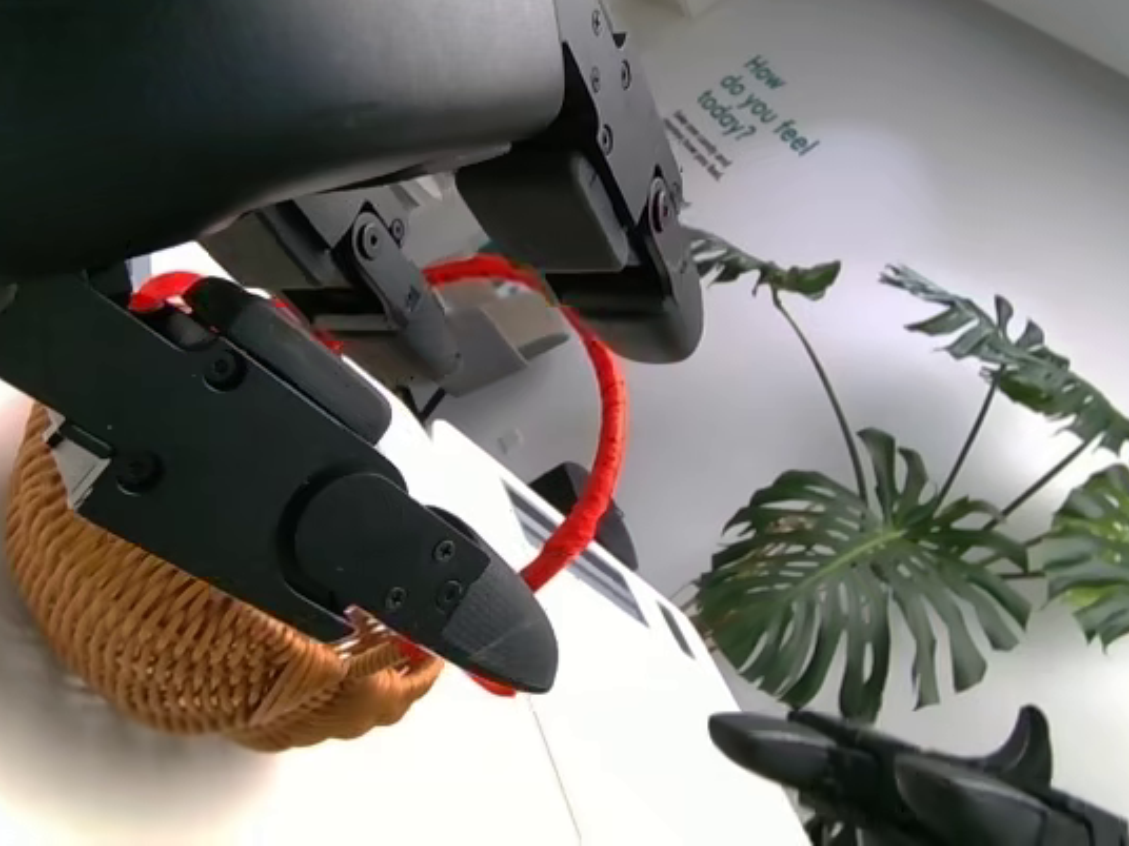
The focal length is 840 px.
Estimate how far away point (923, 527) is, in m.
1.609
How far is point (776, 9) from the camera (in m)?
3.732
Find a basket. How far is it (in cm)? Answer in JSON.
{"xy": [177, 655], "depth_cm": 24.6}
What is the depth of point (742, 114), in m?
3.515
